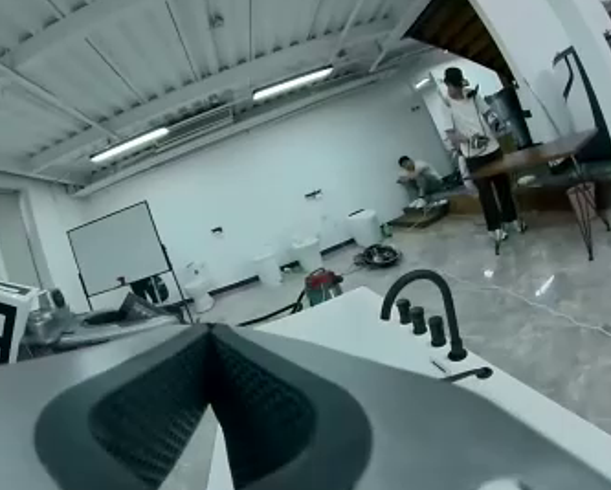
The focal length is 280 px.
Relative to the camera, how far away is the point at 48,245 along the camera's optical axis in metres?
2.887

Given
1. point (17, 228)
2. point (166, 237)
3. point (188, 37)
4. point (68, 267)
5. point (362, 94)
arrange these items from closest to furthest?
point (188, 37)
point (17, 228)
point (68, 267)
point (166, 237)
point (362, 94)

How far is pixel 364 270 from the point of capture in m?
3.607

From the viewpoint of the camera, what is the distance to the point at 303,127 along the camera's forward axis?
456.5cm

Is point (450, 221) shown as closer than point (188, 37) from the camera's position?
No

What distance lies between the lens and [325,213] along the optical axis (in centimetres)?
487.2

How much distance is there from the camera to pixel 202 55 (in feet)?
7.931

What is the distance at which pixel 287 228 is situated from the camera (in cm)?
474.3

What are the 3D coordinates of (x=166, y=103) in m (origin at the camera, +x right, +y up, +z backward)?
(-1.670, 1.747, -2.823)

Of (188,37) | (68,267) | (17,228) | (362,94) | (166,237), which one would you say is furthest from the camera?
(362,94)

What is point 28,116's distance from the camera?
5.641 feet

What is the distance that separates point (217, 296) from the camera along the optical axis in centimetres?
455.3

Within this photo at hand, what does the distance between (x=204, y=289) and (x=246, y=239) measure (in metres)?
1.075

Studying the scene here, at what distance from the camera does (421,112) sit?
5.124 m

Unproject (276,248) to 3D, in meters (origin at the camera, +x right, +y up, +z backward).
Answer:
(-0.487, -0.068, -4.757)

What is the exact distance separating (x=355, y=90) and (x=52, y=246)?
5.760 meters

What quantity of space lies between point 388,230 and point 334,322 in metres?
3.619

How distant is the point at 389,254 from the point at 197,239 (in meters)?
2.943

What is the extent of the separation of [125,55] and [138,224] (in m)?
1.978

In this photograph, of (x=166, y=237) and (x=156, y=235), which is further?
(x=166, y=237)

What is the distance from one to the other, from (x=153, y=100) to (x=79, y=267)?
2.428 metres

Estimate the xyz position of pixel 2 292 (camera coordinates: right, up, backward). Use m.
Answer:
(-0.216, -0.050, -0.130)
